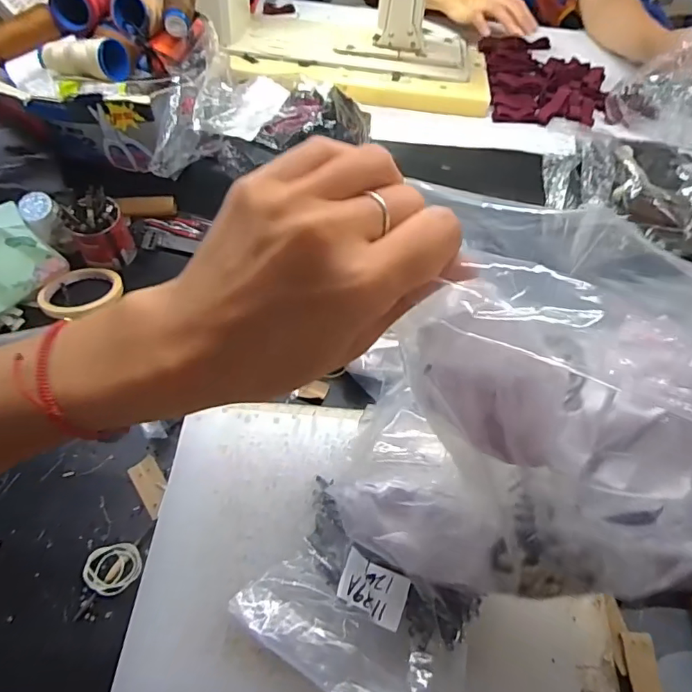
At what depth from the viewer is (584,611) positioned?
1.471ft

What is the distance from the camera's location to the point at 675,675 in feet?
1.448

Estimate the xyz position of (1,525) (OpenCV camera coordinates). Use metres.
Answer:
(-0.330, 0.172, 0.483)

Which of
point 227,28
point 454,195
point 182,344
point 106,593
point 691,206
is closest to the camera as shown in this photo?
point 182,344

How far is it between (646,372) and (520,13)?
76.5 cm

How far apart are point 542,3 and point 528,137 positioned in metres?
0.936

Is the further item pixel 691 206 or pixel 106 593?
pixel 691 206

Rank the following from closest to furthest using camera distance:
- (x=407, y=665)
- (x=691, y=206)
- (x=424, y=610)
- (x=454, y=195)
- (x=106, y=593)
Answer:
(x=454, y=195) < (x=407, y=665) < (x=424, y=610) < (x=106, y=593) < (x=691, y=206)

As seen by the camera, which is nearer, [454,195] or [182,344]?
[182,344]

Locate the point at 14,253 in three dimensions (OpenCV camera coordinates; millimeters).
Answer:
(-380, -106, 578)

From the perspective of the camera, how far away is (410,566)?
0.351m

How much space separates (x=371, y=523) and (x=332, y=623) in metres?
0.100

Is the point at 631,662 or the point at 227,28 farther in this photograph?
the point at 227,28

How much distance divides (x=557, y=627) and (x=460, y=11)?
2.884 ft

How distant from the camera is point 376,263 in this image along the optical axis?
0.156 metres

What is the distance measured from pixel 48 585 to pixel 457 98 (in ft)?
2.596

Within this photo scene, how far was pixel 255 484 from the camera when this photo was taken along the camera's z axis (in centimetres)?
47.1

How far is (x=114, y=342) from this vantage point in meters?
0.183

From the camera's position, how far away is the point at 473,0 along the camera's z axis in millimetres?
806

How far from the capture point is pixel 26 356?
0.183m

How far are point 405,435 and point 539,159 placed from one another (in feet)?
1.611

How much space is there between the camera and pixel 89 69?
566 mm

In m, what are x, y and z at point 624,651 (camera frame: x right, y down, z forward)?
(0.245, 0.269, 0.444)
